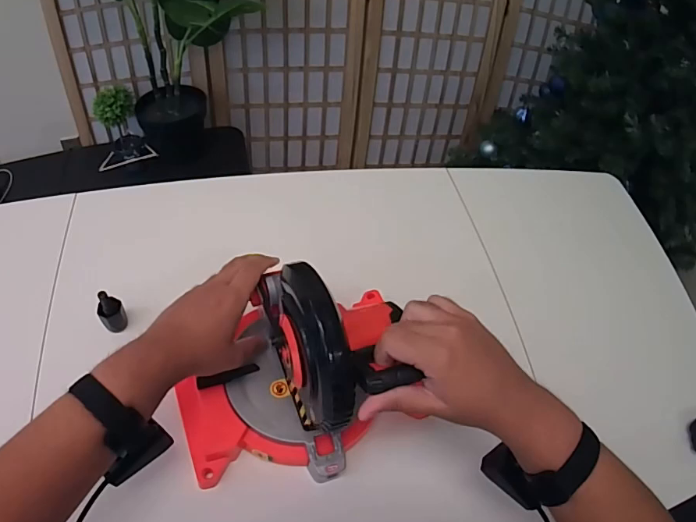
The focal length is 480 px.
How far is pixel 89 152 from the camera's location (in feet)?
3.980

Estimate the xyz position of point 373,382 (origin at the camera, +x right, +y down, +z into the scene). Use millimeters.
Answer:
(20, 86, 338)

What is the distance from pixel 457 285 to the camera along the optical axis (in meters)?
0.645

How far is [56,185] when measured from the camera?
1052mm

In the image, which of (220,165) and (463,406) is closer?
(463,406)

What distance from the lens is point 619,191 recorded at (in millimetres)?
826

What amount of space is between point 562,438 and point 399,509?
0.202 metres

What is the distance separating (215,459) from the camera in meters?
0.416

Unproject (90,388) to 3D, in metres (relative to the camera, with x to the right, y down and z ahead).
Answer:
(-0.195, 0.098, 0.319)

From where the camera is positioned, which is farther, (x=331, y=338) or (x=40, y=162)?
(x=40, y=162)

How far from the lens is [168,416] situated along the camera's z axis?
17.38 inches

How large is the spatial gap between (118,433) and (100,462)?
27mm

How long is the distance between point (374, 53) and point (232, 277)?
993 mm

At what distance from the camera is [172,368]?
36.0cm

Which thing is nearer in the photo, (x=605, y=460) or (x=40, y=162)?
(x=605, y=460)

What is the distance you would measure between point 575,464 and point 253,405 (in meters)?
0.301

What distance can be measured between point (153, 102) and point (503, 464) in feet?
3.597

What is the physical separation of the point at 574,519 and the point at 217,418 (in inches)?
13.47

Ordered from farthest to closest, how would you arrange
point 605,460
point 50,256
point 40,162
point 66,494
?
point 40,162 > point 50,256 > point 605,460 > point 66,494

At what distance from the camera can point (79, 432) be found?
0.286 m

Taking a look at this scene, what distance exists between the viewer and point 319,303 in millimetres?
349

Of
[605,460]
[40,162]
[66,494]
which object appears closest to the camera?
[66,494]

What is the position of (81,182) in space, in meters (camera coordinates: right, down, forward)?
(-0.662, -0.211, 1.066)
